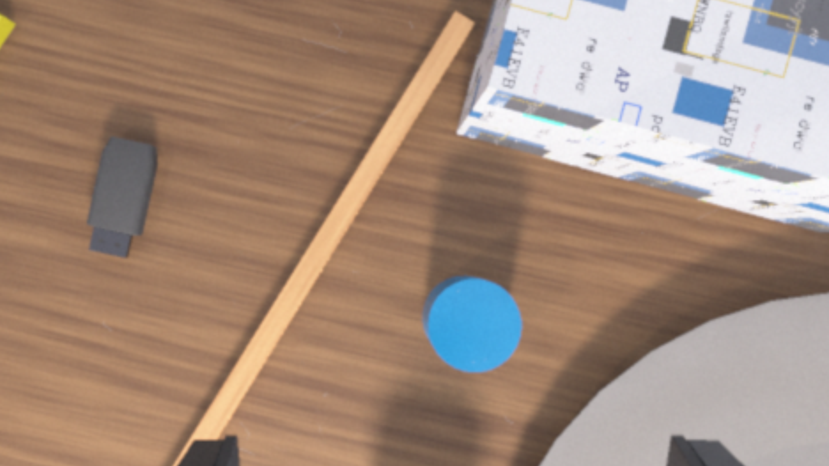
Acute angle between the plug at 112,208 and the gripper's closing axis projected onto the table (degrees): 77 deg
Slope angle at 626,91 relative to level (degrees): 0 deg
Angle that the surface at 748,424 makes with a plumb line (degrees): 73 deg
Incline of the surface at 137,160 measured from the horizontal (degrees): 3 deg
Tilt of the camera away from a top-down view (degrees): 3 deg
